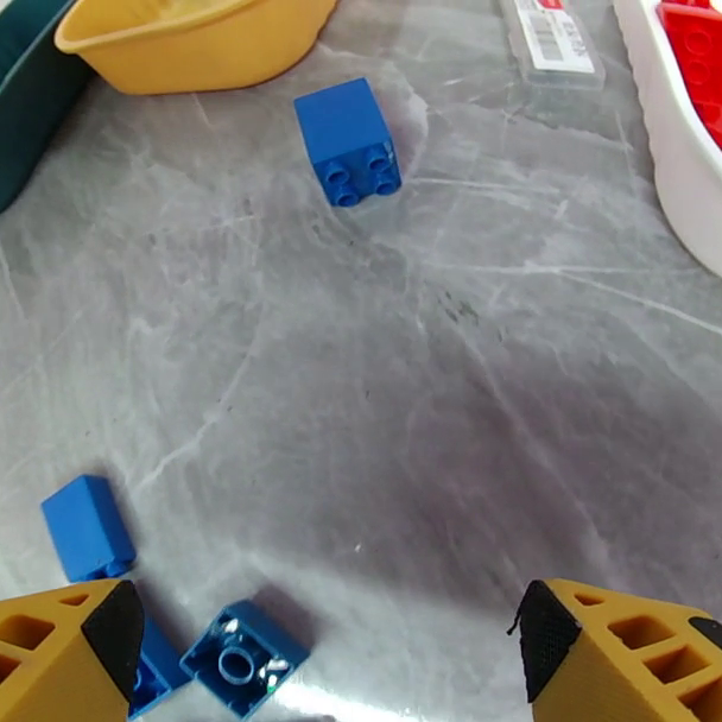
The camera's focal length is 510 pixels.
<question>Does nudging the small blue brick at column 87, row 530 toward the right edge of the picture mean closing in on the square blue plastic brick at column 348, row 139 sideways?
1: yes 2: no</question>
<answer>1</answer>
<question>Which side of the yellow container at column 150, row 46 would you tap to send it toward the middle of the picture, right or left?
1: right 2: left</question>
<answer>2</answer>
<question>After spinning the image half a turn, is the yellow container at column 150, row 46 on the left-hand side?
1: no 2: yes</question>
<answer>1</answer>
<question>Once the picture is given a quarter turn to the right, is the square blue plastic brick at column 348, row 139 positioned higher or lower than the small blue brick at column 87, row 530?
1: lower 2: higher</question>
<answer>1</answer>
